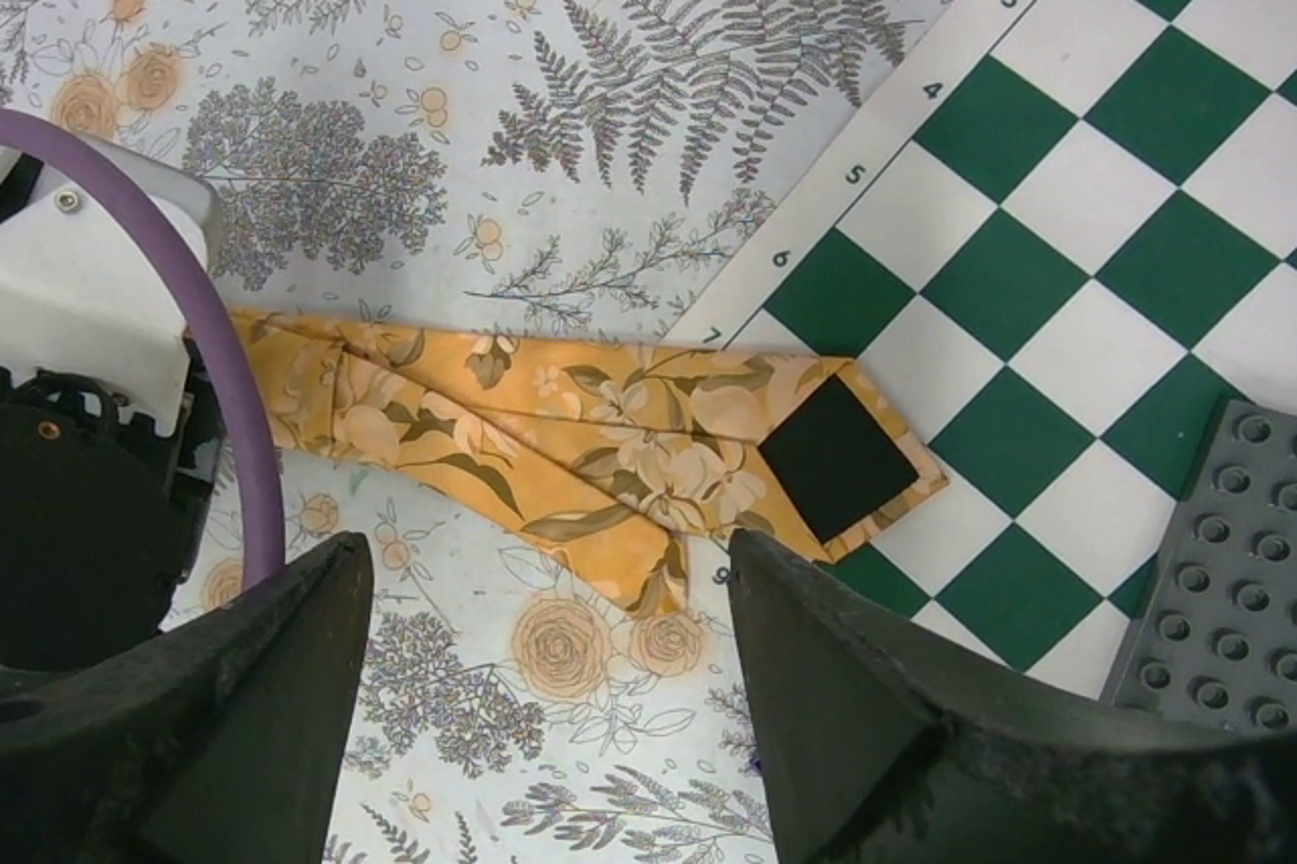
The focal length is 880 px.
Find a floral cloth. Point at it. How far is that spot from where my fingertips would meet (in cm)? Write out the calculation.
Where the fingertips would meet: at (547, 552), depth ≈ 14.9 cm
Floral cloth: at (583, 436), depth ≈ 33.0 cm
Ahead = object depth − fingertip depth = 33.0 − 14.9 = 18.1 cm
Right of the fingertips ≈ 1.2 cm
Down from the fingertips ≈ -2.2 cm
Total distance = √(ahead² + right² + down²) = √(18.1² + 1.2² + (-2.2)²) = 18.3 cm
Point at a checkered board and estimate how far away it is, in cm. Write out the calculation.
Location: (1101, 197)
Edge pixels: (899, 70), (1293, 412)
Apparent size = √((1293 − 899)² + (412 − 70)²) = 522 px
Real size ≈ 16.4 cm
Distance from the camera = focal length × real size / apparent size = 880 × 16.4 / 522 = 27.6 cm
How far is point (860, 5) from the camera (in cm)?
30.4
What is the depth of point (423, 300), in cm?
35.5
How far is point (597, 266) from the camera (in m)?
0.333
